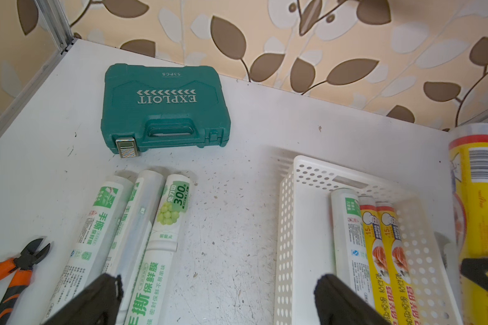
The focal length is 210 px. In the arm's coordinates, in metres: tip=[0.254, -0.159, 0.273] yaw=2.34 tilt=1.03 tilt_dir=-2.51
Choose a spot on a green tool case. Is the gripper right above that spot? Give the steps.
Green tool case: pixel (163, 105)
Going straight down, the gripper lands at: (182, 296)
Offset right in the image ≈ -0.064 m
Offset up in the image ≈ 0.305 m
Image right, in the arm's axes = (cos(yaw), sin(yaw)) = (cos(2.34), sin(2.34)) = (-0.696, 0.718)
Image up, in the arm's axes = (-sin(yaw), cos(yaw)) = (-0.718, -0.696)
Move = offset right × image right + offset up × image up = -0.064 × (-0.696, 0.718) + 0.305 × (-0.718, -0.696) = (-0.174, -0.258) m
Goal = tip + move = (0.254, -0.159) + (-0.174, -0.258) = (0.080, -0.417) m
Length of the move = √((-0.174)² + (-0.258)²) = 0.311 m
Lined up (within 0.02 m)? 0.311 ≥ 0.02, so no
